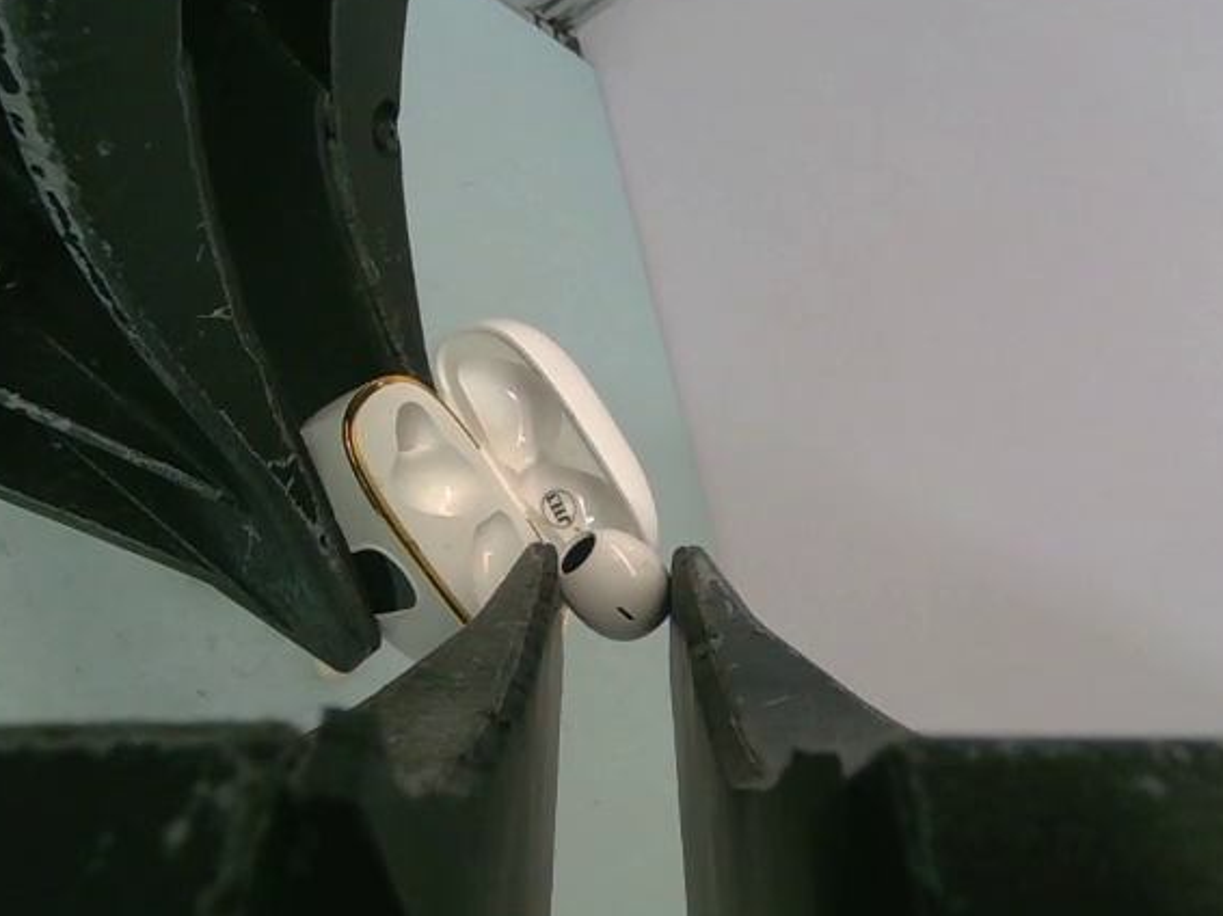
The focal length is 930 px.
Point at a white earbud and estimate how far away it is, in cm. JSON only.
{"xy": [614, 575], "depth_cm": 13.6}
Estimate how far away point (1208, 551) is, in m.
0.604
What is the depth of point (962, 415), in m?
0.693
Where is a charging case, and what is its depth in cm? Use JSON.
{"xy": [474, 467], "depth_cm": 15.2}
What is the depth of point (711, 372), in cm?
81.1
